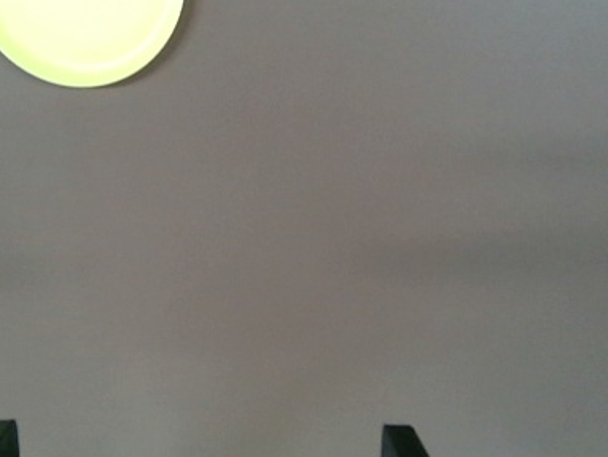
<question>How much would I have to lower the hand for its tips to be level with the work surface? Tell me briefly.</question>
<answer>The drop is 0.426 m.</answer>
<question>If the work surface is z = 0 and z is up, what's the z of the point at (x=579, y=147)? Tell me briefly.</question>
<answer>It's 0.000 m up.</answer>
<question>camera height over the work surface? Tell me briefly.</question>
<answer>It's 0.563 m up.</answer>
